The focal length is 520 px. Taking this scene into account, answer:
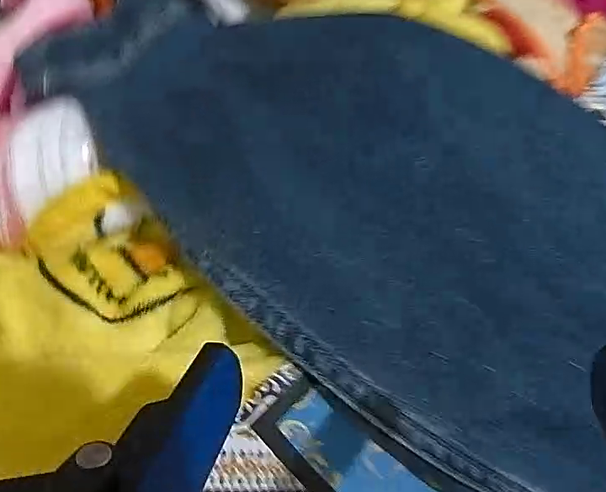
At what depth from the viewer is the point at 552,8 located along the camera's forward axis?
33.2 cm

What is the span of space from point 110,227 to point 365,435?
123 mm

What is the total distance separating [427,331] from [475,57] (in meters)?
0.12

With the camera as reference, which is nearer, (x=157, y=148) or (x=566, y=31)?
(x=157, y=148)

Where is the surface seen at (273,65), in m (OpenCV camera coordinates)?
(-0.015, -0.077, 0.214)

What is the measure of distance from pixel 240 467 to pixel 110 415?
5.2 cm

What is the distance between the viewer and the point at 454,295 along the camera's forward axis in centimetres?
17.5

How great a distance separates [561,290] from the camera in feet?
0.58

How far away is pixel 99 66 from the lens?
230 millimetres

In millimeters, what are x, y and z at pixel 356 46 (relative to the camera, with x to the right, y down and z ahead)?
(21, -85, 211)

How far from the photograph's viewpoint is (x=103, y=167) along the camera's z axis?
0.20m

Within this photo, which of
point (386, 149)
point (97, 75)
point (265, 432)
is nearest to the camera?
point (265, 432)

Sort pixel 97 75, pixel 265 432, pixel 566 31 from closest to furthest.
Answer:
1. pixel 265 432
2. pixel 97 75
3. pixel 566 31

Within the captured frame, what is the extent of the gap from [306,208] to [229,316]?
5.2cm

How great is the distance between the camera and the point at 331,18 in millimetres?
225

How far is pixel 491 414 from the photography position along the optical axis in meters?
0.16

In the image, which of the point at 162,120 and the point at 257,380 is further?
the point at 162,120

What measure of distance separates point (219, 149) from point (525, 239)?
0.12 m

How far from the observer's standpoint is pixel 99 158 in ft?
0.66

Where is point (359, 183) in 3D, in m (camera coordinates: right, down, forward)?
(0.021, -0.023, 0.188)

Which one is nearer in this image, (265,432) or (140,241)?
(265,432)

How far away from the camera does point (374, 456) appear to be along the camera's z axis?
16.5 centimetres

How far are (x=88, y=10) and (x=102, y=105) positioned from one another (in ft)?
0.35
